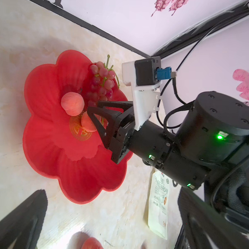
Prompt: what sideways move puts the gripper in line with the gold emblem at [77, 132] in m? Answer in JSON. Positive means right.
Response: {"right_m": -0.067}

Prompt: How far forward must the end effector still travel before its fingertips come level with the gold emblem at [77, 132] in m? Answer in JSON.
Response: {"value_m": 0.181}

